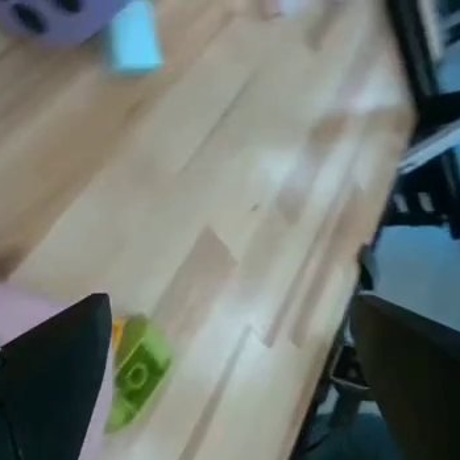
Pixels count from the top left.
**If a visual-servo error is the blue block at <136, 58>'s pixel position minus the purple die at <59, 21>'s, does the x part of that error point left or right?**
right

**Looking through the camera, which side of the purple die at <59, 21> does the blue block at <136, 58> sit on, right or left?**
right

